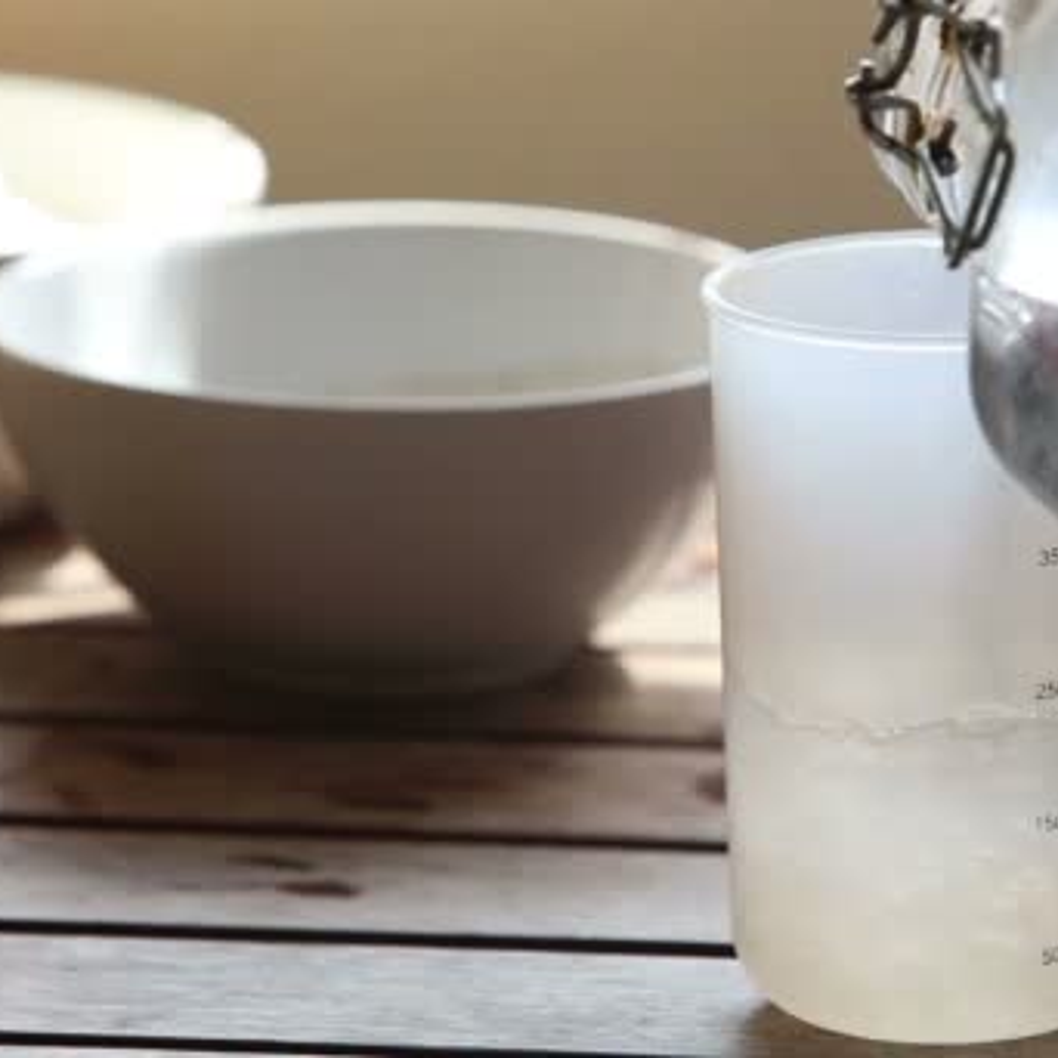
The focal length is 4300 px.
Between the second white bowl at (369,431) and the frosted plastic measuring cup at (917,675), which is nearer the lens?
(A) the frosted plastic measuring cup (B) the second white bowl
(A)

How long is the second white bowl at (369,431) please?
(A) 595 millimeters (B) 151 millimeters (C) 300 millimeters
(B)

